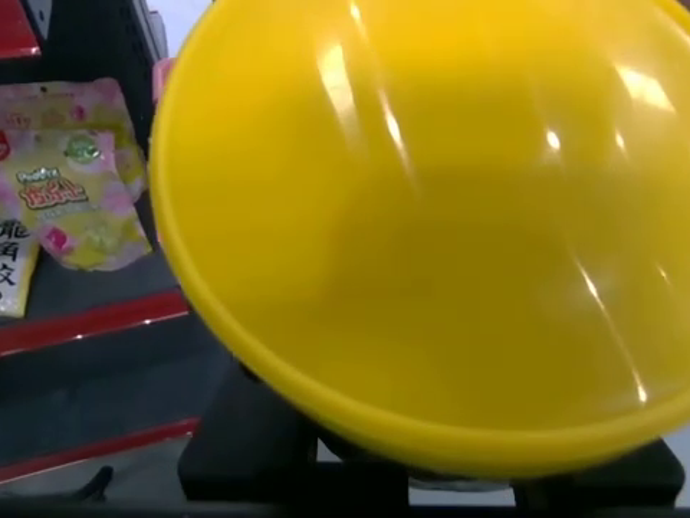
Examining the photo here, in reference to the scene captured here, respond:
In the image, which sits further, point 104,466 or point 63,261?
point 104,466

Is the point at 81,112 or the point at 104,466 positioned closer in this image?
the point at 81,112

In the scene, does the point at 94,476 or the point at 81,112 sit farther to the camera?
the point at 94,476

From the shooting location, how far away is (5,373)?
98.2 cm

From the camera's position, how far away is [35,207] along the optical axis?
59.9 centimetres

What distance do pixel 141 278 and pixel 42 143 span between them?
8.37 inches

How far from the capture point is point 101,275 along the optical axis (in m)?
0.680

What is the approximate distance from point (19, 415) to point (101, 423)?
162 mm

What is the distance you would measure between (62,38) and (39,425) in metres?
0.747

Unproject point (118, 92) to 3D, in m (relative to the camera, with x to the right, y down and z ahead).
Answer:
(-0.295, -0.217, 0.623)

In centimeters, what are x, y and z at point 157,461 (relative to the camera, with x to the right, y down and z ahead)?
(-40.0, 43.2, 101.8)

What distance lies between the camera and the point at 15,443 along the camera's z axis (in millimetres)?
936

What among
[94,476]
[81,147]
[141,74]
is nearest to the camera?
[81,147]

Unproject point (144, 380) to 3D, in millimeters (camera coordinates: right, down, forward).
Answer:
(-421, 256, 1005)

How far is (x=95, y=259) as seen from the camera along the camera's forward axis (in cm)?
66.5

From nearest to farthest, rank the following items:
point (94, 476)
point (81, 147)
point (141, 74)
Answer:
point (81, 147), point (141, 74), point (94, 476)

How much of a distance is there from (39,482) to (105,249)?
2.043 ft

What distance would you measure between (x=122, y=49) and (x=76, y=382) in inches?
27.48

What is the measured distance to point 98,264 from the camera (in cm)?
67.1

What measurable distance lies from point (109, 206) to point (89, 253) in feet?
0.292

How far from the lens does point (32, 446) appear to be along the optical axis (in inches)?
36.86

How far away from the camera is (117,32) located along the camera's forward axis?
24.21 inches

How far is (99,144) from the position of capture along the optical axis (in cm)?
55.9
